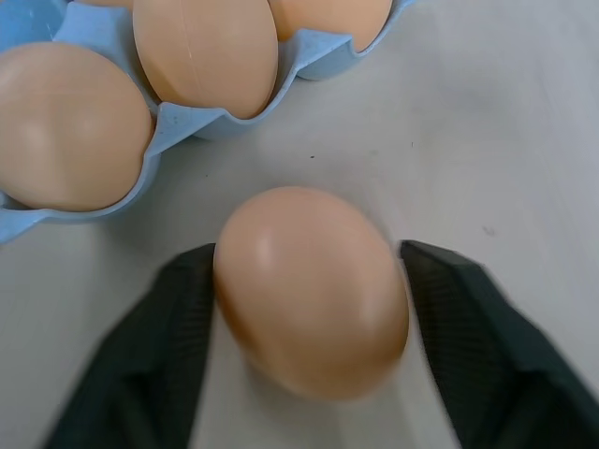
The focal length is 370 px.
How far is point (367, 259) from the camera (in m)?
0.08
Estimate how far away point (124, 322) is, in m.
0.07
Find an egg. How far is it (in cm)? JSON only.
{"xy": [311, 287], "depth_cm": 7.5}
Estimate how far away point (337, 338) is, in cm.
7.4
